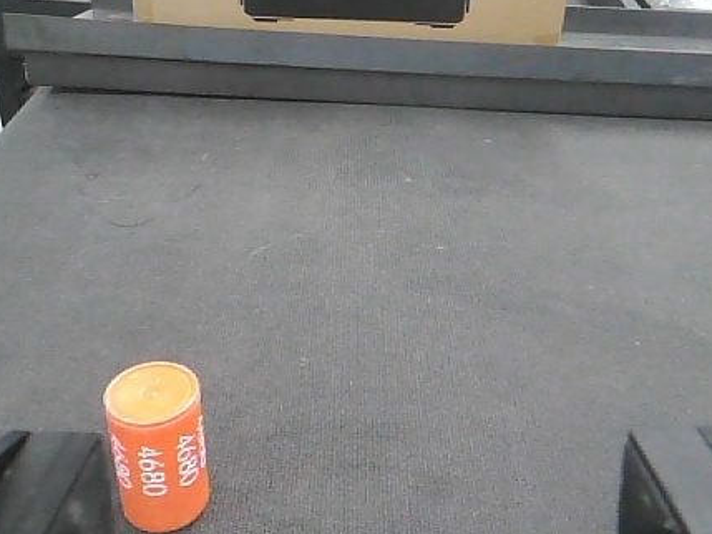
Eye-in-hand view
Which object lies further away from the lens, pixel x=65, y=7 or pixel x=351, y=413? pixel x=65, y=7
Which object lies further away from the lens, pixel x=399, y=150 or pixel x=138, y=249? pixel x=399, y=150
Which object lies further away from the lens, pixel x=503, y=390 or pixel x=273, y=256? pixel x=273, y=256
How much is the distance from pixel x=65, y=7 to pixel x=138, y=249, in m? 0.663m
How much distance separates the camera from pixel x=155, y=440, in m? 0.383m
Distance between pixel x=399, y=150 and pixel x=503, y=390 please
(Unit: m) 0.340m
